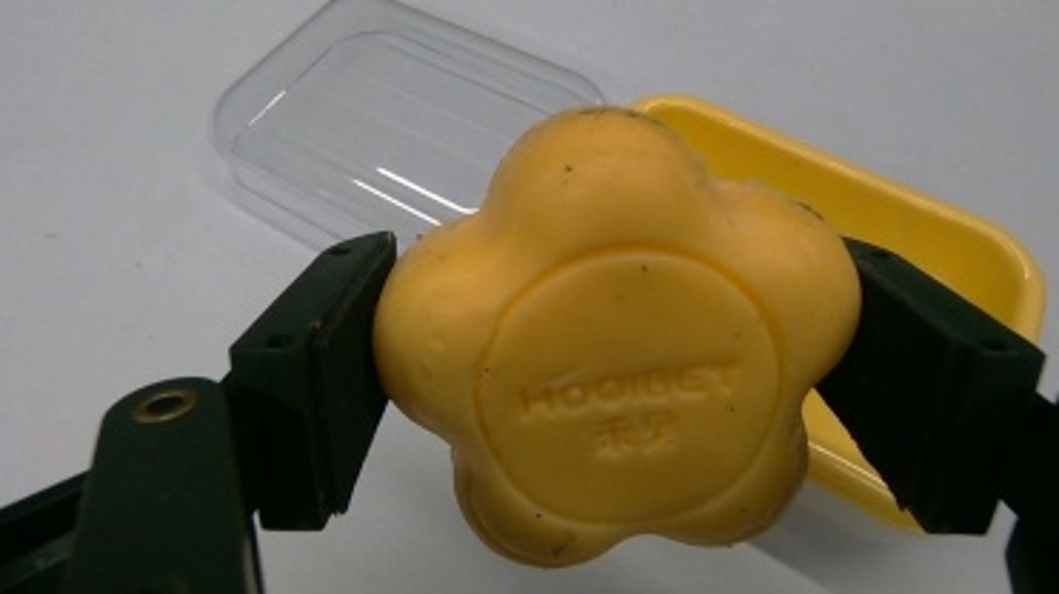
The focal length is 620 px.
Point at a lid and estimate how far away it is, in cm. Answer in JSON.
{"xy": [372, 118], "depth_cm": 24.4}
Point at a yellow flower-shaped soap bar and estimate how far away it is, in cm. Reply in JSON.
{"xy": [617, 318], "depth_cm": 6.7}
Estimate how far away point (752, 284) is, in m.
0.069
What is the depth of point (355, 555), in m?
0.165
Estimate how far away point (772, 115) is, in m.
0.245
